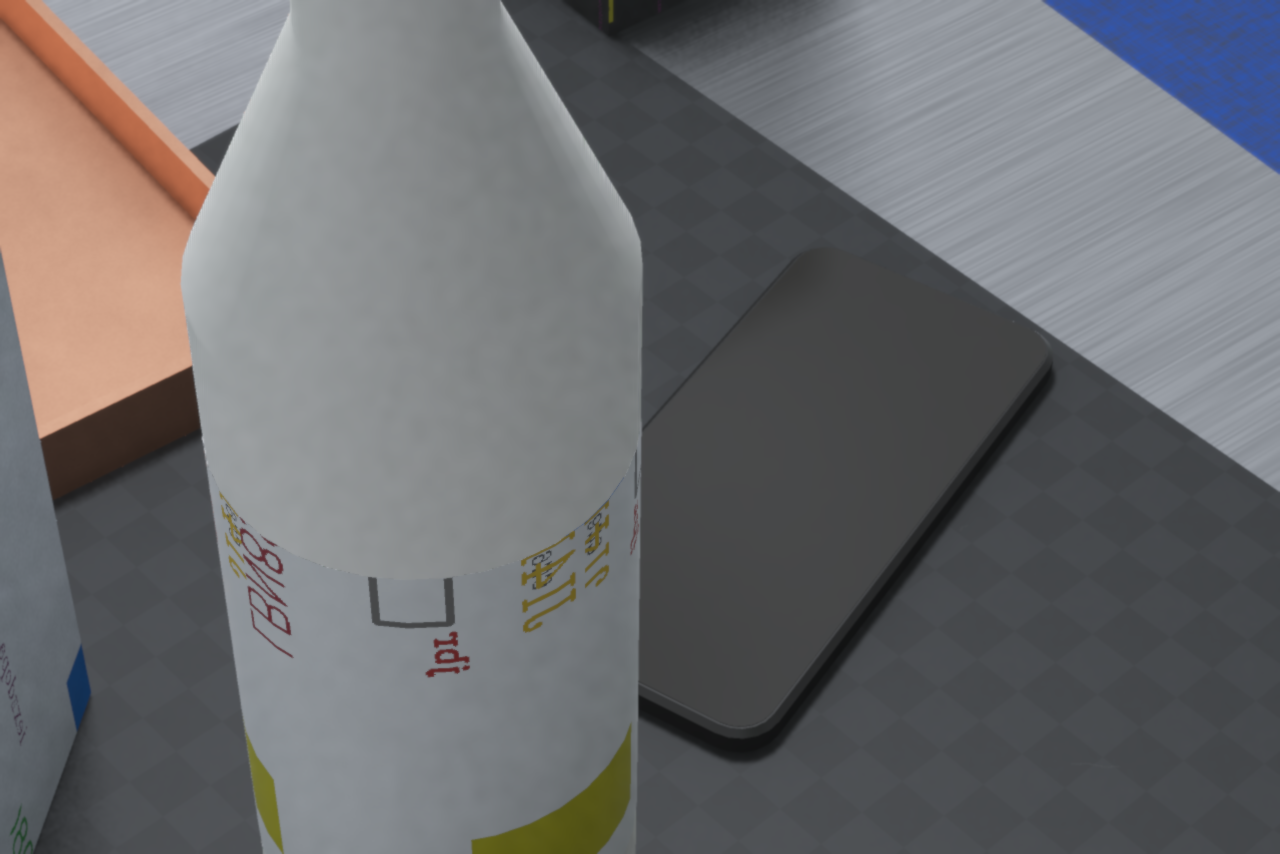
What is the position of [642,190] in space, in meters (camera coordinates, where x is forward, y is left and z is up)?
(0.768, -0.001, 0.063)

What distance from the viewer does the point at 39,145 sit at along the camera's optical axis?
2.541ft

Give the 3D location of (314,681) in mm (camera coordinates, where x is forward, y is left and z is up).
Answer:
(498, 57, -44)

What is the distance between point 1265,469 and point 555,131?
0.307 m

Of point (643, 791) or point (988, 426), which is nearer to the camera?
point (643, 791)

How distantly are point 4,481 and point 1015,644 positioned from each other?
234mm

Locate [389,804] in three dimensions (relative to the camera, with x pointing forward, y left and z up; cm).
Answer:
(51.7, 4.5, -6.8)

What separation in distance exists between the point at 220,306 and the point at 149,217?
309mm

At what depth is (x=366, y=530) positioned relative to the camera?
464 mm

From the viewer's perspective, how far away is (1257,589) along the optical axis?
0.671 meters

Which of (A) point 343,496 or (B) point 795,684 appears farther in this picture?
(B) point 795,684

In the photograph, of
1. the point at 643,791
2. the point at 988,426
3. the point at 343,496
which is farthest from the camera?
the point at 988,426

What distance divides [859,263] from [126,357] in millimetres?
188

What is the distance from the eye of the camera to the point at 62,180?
0.765m

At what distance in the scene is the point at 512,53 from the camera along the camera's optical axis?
1.434ft

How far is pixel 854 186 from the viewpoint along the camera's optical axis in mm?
771

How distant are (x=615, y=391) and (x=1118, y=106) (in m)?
0.364

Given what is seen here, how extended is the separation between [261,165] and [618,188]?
1.091ft

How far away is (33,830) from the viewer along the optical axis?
0.613m

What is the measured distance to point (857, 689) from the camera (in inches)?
25.55

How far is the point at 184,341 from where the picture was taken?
72.2cm

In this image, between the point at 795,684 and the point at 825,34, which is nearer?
the point at 795,684

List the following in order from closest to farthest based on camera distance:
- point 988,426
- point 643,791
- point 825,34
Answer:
point 643,791 < point 988,426 < point 825,34
